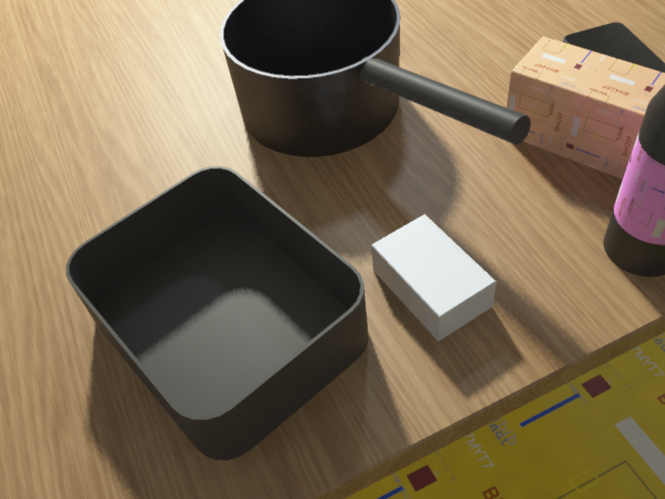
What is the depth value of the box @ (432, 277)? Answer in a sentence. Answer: The box @ (432, 277) sits 52.4cm from the camera.
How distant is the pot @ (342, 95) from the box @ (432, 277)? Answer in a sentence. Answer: A straight line from the box @ (432, 277) to the pot @ (342, 95) would be 19.4cm long.
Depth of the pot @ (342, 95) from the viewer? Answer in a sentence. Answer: In camera coordinates, the pot @ (342, 95) has a depth of 61.5cm.
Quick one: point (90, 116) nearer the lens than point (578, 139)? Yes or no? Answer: No.
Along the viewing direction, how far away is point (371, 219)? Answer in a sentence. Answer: The camera's distance to point (371, 219) comes out to 61.1cm.
